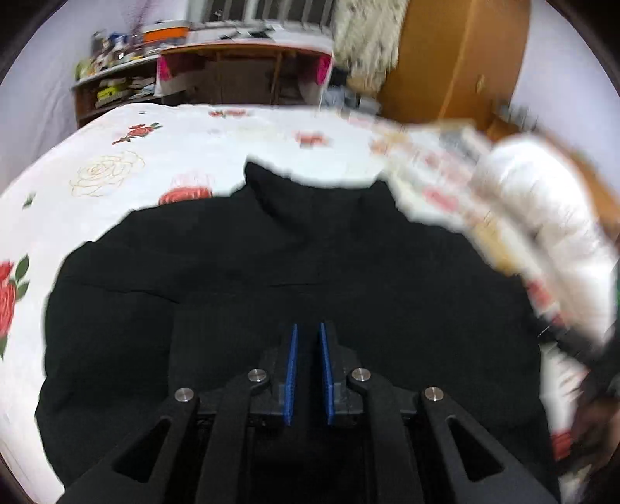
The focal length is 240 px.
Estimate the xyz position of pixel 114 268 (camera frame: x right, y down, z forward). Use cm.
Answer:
(-14.2, 0.1, 13.4)

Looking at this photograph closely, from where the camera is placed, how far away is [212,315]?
13.9cm

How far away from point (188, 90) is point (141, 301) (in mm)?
1562

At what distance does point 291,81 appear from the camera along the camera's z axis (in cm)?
112.7

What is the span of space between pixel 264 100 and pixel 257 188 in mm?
1407

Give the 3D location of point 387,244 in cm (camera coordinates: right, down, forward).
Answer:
(8.5, -2.3, 23.9)

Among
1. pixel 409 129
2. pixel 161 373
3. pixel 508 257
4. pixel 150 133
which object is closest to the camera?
pixel 161 373

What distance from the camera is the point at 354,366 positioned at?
8.4 centimetres

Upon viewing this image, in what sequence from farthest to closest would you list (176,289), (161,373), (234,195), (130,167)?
(130,167) > (234,195) > (176,289) > (161,373)

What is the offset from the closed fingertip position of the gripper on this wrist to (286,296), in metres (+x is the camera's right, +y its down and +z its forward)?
(-0.013, -0.014, 0.036)

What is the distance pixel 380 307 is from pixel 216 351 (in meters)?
0.12

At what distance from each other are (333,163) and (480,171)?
1.868ft

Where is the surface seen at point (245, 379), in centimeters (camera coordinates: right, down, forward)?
(-2.0, 3.8, 7.2)

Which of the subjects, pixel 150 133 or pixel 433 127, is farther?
pixel 433 127

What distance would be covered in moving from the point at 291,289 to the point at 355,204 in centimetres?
14.6

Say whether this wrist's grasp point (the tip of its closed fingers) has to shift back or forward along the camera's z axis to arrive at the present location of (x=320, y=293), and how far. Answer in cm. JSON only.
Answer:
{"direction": "forward", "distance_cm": 4.6}

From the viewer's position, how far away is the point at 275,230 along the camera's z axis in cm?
22.0

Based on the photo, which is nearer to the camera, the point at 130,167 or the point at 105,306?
the point at 105,306

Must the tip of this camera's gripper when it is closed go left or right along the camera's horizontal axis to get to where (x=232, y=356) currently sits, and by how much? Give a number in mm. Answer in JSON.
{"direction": "left", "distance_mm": 40}

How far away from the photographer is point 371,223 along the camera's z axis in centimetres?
25.0

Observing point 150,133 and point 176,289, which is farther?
point 150,133

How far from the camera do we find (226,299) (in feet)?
0.50

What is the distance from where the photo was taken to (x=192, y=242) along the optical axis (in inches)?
7.07

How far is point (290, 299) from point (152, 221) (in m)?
0.15

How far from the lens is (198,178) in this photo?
344 mm

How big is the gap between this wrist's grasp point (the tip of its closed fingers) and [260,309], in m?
0.04

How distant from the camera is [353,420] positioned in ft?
0.20
